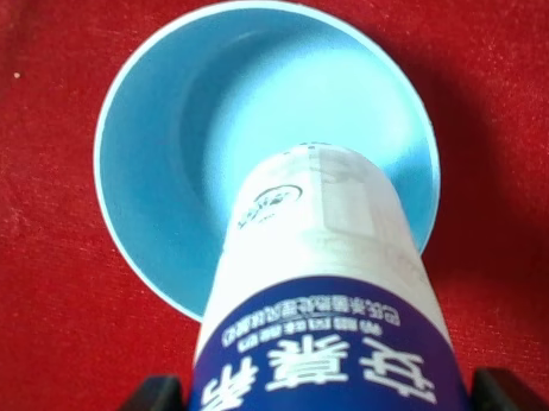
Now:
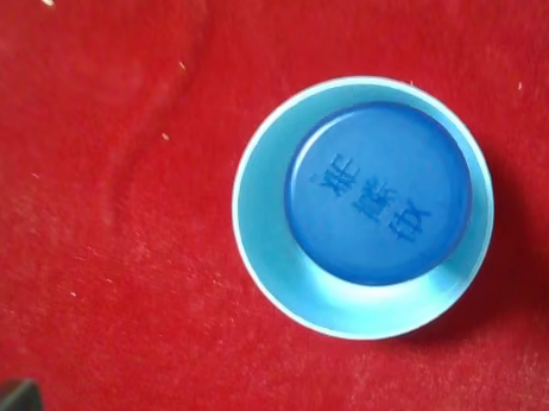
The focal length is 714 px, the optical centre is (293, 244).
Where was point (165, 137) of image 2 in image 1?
[16, 74]
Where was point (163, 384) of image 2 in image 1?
[73, 366]
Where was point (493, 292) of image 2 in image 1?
[449, 238]
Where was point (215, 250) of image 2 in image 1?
hidden
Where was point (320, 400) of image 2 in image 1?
hidden
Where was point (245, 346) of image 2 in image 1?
[161, 319]
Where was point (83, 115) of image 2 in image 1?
out of view
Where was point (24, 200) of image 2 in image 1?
out of view
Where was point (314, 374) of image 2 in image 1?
hidden
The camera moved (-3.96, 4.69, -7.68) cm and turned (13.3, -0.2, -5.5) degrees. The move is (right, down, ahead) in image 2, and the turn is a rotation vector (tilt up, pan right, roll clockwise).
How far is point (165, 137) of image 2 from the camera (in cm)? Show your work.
Same point in image 1: (16, 74)
Lens distortion: small
With the camera's turn undone = (16, 74) rotated by (-13.3, 0.2, 5.5) degrees = (37, 218)
Parallax in x = 37 - 165 = -128 px
Pixels from centre = 37 - 293 = -256 px
Depth = (focal length * move right - pixels from centre * move ahead) / parallax = (714 * (-3.96) - (-256) * (-7.68)) / (-128) = (-2827.44 - 1966.08) / (-128) = -4793.52 / (-128) = 37.4 cm
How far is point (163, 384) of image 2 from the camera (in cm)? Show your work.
Same point in image 1: (73, 366)
Lens distortion: small
With the camera's turn undone = (73, 366) rotated by (-13.3, 0.2, 5.5) degrees = (41, 523)
Parallax in y = 523 - 384 = 139 px
Pixels from centre = 523 - 244 = 279 px
Depth = (focal length * move down - pixels from centre * move ahead) / parallax = (714 * 4.69 - 279 * (-7.68)) / 139 = (3348.66 - (-2142.72)) / 139 = 5491.38 / 139 = 39.5 cm
